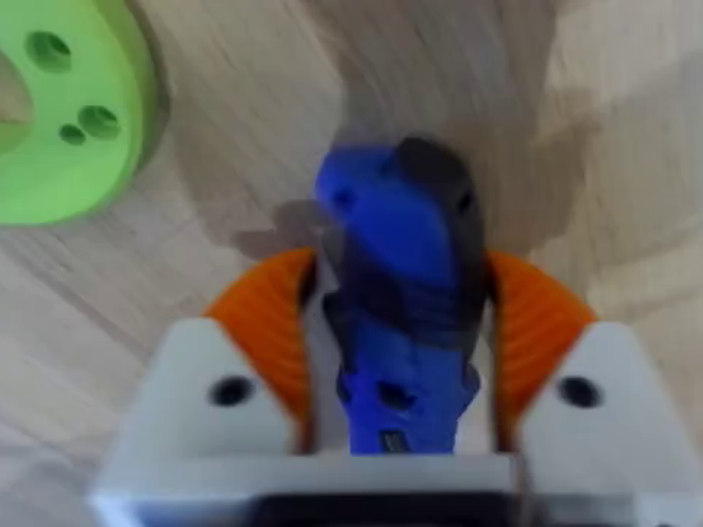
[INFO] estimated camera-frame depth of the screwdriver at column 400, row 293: 0.175m
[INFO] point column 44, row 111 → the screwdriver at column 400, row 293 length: 0.110m
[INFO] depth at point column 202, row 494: 0.104m
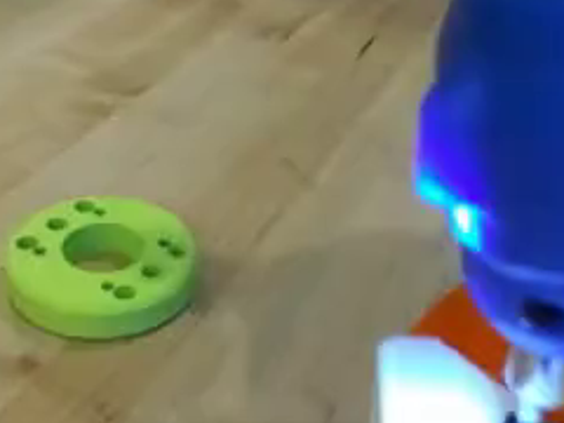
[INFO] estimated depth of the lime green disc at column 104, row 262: 0.419m
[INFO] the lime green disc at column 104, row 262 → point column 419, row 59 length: 0.348m
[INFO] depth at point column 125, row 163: 0.504m
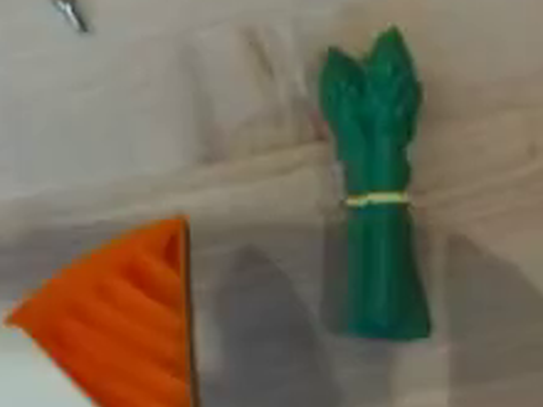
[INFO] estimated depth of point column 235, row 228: 0.236m
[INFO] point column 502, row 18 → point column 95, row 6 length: 0.104m
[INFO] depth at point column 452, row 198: 0.245m
